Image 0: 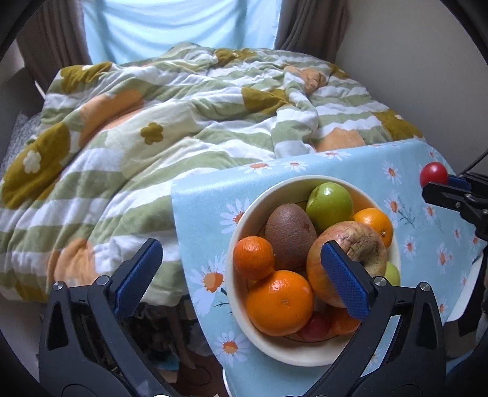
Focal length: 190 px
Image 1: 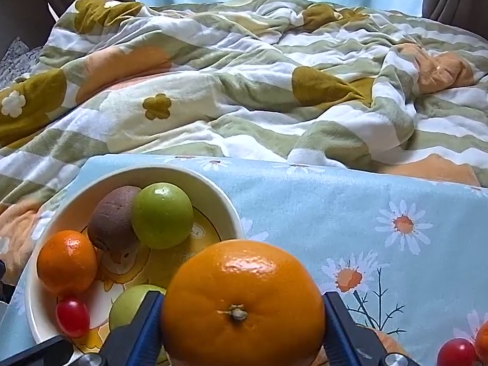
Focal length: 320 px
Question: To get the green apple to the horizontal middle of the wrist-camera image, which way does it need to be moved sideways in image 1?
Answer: right

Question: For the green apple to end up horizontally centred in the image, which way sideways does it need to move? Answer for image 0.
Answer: left

